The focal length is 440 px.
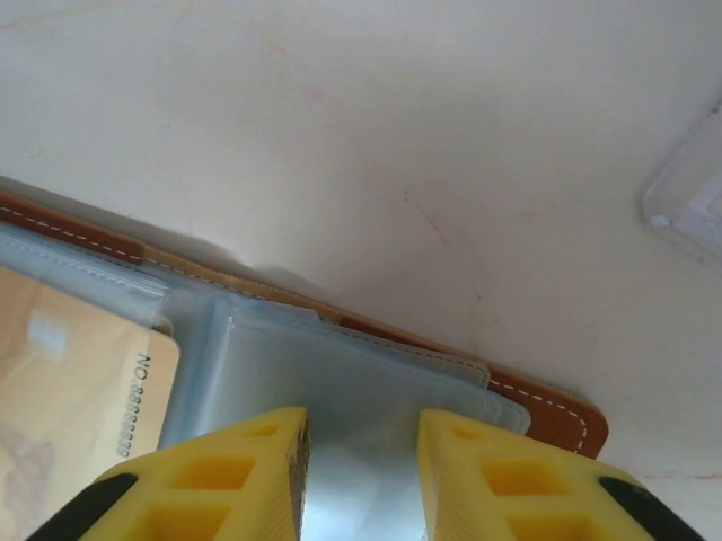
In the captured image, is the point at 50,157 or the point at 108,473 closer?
the point at 108,473

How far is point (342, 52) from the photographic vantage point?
0.264 ft

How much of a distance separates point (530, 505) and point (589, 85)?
6.9 cm

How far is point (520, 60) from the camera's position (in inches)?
3.04

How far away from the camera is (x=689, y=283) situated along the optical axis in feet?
0.272

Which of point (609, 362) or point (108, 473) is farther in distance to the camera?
point (609, 362)

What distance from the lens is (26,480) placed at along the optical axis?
10.1 cm

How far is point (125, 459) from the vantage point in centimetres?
9.5

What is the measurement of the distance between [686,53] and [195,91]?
87 mm

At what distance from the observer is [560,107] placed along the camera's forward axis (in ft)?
0.257

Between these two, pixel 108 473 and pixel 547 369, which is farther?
pixel 547 369

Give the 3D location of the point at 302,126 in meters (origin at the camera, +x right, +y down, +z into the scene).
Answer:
(-0.011, -0.028, 0.085)

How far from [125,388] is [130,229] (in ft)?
0.109

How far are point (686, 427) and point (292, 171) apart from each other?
0.096 m

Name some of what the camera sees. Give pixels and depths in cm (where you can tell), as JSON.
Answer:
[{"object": "clear sleeve", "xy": [361, 361]}, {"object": "card holder", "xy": [558, 411], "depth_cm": 9.0}, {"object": "tan card", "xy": [68, 384], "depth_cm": 9.3}]

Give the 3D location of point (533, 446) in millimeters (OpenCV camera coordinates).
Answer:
(29, 29, 73)

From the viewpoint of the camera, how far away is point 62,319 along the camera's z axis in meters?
0.089

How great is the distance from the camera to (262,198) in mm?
89
